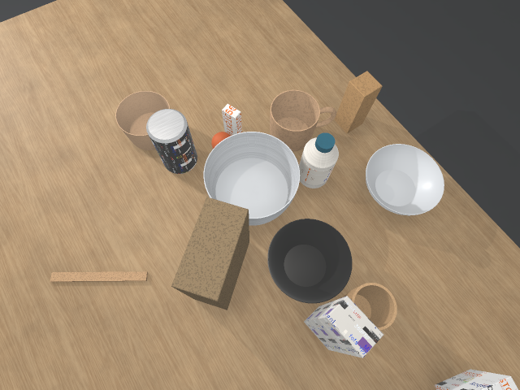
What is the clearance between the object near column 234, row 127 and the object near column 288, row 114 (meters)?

0.053

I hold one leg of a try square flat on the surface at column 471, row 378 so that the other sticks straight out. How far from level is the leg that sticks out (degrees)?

0

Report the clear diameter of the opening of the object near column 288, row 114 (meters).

0.086

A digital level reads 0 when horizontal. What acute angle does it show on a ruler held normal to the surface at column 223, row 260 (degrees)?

90

